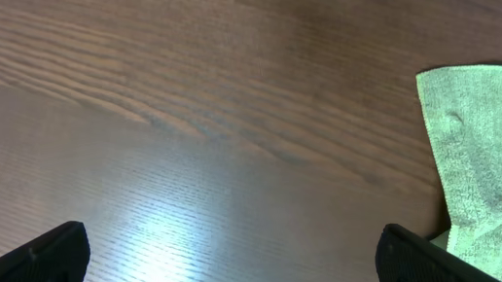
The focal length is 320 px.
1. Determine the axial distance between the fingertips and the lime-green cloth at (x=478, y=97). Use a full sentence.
Along the gripper's pointing direction, the lime-green cloth at (x=478, y=97) lies ahead of the fingertips by 0.214 metres.
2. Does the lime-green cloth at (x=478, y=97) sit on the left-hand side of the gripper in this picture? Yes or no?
no
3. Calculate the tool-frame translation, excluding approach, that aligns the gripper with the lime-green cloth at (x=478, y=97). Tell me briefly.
It's 0.242 metres to the right and 0.036 metres down.
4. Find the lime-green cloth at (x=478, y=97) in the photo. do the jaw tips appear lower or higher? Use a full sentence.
In the photo, the jaw tips appear lower than the lime-green cloth at (x=478, y=97).
